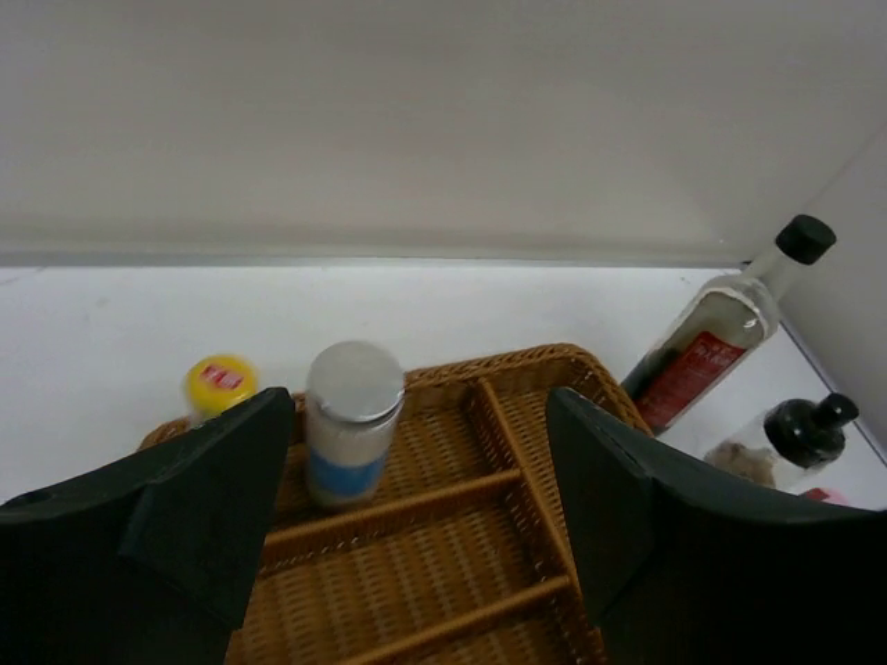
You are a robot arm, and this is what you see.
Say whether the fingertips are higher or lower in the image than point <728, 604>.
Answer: higher
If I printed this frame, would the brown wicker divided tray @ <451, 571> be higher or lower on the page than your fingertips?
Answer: lower
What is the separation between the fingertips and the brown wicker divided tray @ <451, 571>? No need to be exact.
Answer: 308 millimetres
